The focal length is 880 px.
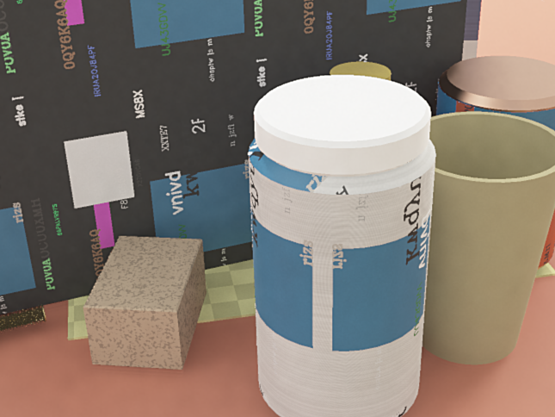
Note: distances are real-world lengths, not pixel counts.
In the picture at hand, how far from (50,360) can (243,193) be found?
0.463 feet

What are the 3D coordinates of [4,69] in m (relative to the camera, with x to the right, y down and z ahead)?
(-0.133, -0.068, 0.426)

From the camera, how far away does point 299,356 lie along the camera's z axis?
14.99 inches

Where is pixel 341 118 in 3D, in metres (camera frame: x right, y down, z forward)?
(0.025, -0.035, 0.348)

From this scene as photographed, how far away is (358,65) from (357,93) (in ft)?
0.26

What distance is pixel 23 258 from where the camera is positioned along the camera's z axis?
477 millimetres

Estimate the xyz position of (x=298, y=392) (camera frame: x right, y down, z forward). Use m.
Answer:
(0.009, 0.082, 0.391)

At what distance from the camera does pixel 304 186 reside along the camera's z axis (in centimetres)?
33.9

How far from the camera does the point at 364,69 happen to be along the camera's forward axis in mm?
441

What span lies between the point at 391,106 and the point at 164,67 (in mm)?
146

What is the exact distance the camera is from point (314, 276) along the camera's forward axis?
357 millimetres

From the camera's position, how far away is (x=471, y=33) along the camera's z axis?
617 mm

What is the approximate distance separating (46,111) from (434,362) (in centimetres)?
23.4

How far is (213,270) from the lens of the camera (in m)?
0.52

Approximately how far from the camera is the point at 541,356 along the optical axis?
45.0cm

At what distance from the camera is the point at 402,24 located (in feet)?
1.61

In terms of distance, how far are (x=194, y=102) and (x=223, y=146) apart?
0.03 meters
